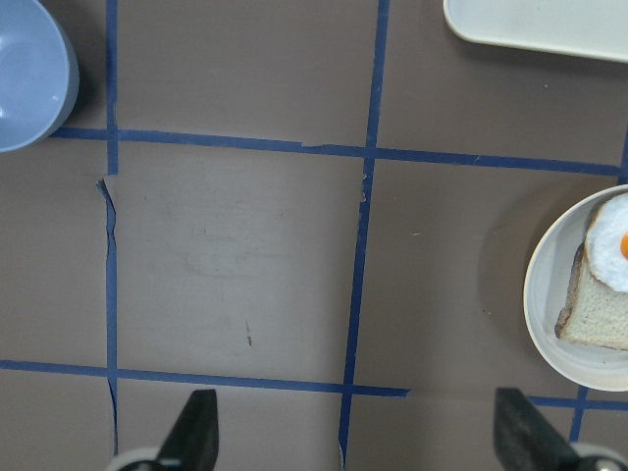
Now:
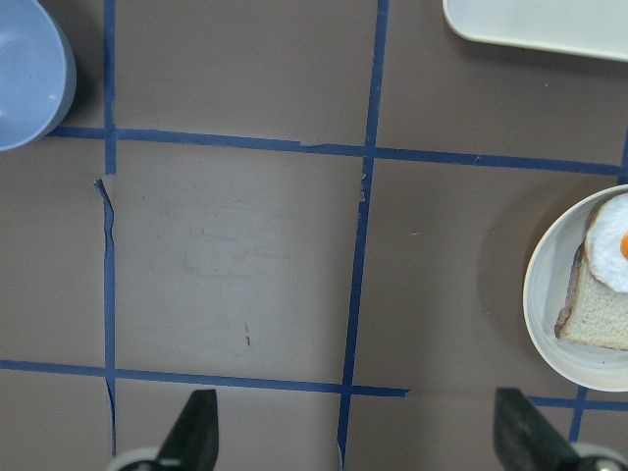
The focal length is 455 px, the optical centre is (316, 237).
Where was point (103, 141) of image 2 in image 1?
[105, 142]
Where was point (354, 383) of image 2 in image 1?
[355, 383]
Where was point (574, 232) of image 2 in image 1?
[574, 232]
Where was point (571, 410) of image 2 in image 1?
[571, 410]
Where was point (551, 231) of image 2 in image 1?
[552, 231]
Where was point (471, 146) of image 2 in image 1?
[471, 147]
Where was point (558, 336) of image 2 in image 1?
[559, 335]
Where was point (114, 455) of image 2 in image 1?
[115, 455]
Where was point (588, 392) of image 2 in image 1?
[588, 391]
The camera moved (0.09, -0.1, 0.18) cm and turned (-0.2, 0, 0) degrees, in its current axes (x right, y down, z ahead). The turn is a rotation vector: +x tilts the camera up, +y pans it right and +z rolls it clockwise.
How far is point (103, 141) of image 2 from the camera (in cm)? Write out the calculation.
In image 1: (105, 142)
Lens distortion: small
Corrected for the turn = (105, 142) rotated by (0.2, 0, 0) degrees = (105, 140)
Disparity in x = 105 − 103 = 2 px, too small to triangulate
Depth ≈ 41.8 cm
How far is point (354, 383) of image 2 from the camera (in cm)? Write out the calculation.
In image 1: (355, 383)
Lens distortion: small
Corrected for the turn = (355, 383) rotated by (0.2, 0, 0) degrees = (355, 381)
Disparity in y = 381 − 383 = -2 px, too small to triangulate
Depth ≈ 46.1 cm
